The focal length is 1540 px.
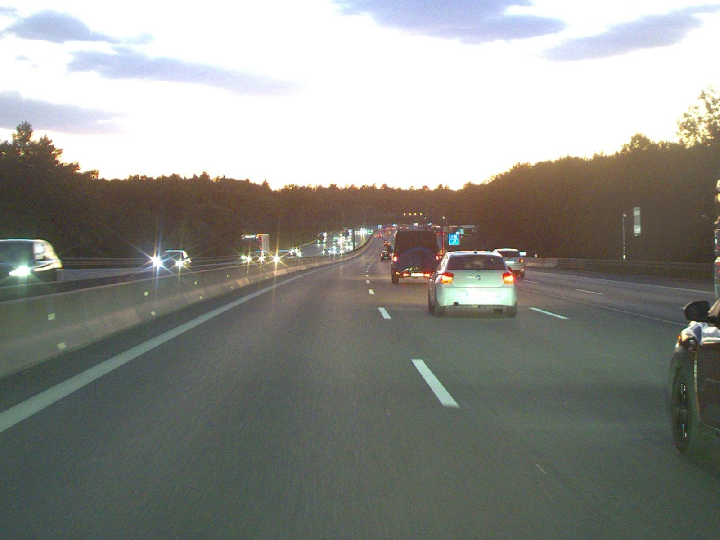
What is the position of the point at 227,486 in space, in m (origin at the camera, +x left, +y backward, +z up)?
(0.86, -9.98, -1.39)

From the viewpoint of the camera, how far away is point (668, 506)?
931cm

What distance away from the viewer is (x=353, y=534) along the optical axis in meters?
8.35

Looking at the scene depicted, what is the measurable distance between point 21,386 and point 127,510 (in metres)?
7.98

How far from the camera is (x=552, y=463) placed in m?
11.1

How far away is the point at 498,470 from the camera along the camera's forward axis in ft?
35.4

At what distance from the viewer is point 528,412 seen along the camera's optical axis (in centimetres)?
1458

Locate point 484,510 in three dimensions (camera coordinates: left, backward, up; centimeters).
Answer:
(-74, -919, -142)

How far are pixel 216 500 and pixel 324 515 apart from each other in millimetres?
808

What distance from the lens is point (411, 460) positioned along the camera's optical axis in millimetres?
11316

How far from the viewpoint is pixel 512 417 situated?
46.2 ft

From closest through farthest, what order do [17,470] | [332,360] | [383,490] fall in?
[383,490], [17,470], [332,360]

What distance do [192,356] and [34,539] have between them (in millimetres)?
13594

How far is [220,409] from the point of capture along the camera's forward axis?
1467 centimetres

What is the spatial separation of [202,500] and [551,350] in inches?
566

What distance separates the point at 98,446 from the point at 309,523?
3.80 meters

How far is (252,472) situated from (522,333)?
17761 millimetres

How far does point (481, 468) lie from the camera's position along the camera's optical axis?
10891 mm

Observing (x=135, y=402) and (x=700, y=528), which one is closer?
(x=700, y=528)

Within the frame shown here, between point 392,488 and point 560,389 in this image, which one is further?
point 560,389

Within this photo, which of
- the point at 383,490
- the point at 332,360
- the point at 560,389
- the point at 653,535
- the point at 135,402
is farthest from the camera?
the point at 332,360

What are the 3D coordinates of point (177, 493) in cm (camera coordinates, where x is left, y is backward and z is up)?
(114, -962, -139)

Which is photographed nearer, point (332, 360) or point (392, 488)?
point (392, 488)
